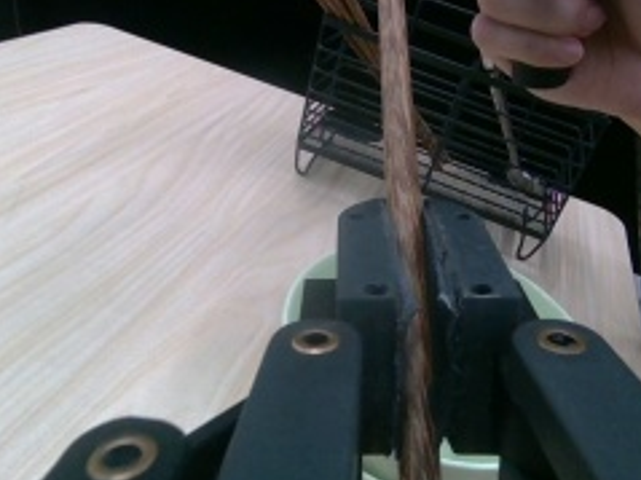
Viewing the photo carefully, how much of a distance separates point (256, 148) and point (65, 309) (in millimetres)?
230

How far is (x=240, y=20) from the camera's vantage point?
3.842 feet

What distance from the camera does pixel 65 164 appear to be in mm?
410

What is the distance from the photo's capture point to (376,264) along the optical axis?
84 millimetres

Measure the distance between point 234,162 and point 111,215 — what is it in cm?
12.1

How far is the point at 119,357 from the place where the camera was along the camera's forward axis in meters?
0.290

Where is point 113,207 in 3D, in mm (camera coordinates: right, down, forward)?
(-133, -21, 383)

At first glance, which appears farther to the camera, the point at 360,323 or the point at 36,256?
the point at 36,256

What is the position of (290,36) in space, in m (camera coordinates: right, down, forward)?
(-0.058, -0.405, 1.138)

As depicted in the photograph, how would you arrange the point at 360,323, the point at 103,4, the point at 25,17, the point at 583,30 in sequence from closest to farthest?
the point at 360,323
the point at 583,30
the point at 103,4
the point at 25,17

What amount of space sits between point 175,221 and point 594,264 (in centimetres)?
33.1

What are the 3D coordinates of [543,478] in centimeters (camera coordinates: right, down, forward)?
(2.6, 2.8, 6.7)

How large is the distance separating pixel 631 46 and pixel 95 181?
1.092 ft

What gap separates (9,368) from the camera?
0.272 meters

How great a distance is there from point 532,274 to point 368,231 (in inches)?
14.64

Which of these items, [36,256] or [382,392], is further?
[36,256]

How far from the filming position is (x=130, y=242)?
14.15 inches

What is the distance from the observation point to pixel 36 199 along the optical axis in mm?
373

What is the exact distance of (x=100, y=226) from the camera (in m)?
0.366

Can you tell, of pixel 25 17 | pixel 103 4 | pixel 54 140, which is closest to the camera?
pixel 54 140

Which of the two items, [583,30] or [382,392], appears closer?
[382,392]

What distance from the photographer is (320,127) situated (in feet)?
1.614

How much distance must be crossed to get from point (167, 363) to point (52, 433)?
0.194 ft
